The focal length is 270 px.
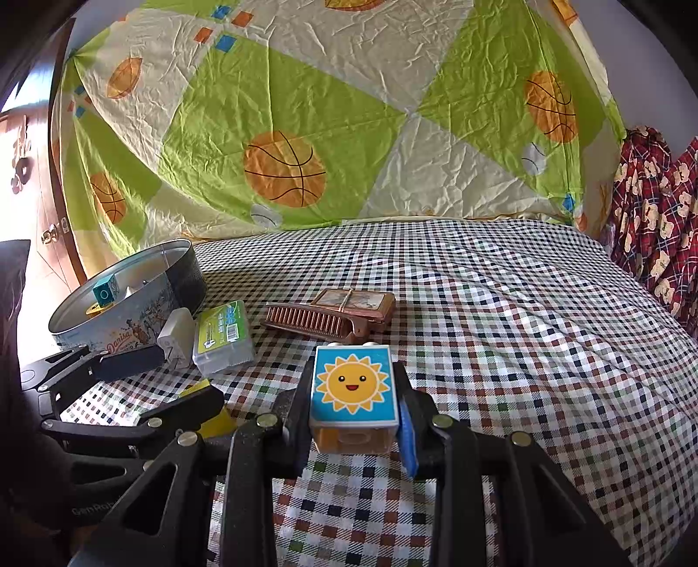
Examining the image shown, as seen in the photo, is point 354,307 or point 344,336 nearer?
point 344,336

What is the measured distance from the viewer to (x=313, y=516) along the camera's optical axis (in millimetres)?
101

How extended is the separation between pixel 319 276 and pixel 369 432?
0.866 feet

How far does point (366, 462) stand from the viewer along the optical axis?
0.126m

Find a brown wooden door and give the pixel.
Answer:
[26,183]

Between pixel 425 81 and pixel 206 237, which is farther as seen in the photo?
pixel 206 237

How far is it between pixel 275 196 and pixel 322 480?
47.9cm

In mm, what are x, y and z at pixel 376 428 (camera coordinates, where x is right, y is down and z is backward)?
(8, 43, -83)

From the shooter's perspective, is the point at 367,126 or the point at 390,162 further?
the point at 390,162

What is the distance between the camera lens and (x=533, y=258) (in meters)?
0.307

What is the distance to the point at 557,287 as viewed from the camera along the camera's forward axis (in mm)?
249

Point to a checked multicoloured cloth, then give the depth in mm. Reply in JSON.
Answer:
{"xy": [502, 314], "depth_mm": 223}

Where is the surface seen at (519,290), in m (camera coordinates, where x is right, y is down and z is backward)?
(0.185, -0.011, -0.256)

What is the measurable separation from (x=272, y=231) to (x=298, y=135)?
0.689 ft

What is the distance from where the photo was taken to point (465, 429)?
0.232 feet

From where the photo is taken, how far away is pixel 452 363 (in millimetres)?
184

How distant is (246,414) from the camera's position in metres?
0.160

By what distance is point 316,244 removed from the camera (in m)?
0.437

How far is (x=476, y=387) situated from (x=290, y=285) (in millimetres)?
236
